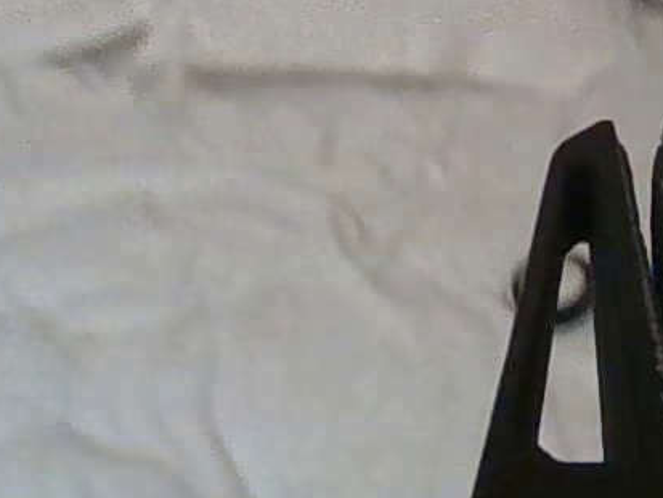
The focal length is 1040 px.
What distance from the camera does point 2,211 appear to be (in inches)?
34.91

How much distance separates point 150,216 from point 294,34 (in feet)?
0.676

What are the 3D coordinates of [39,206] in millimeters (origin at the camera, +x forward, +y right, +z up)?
(880, -219, 35)

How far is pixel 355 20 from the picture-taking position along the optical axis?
90.8 centimetres

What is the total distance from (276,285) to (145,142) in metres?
0.252

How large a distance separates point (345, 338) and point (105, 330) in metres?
0.166

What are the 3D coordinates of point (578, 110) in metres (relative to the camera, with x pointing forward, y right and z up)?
(0.852, 0.206, 0.117)

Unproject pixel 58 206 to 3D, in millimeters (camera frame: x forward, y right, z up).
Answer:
(874, -203, 35)

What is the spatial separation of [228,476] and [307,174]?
299 millimetres

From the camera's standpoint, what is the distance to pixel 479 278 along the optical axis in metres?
0.696

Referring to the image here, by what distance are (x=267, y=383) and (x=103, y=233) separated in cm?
23.3

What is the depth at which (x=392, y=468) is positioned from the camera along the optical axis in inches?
22.91

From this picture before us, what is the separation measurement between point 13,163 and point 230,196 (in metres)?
0.215

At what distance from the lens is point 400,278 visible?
71.3 centimetres

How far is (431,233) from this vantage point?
74.8cm

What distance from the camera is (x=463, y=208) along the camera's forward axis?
76.7 cm

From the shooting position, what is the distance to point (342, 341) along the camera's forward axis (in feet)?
2.211

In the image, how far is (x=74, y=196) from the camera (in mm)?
882
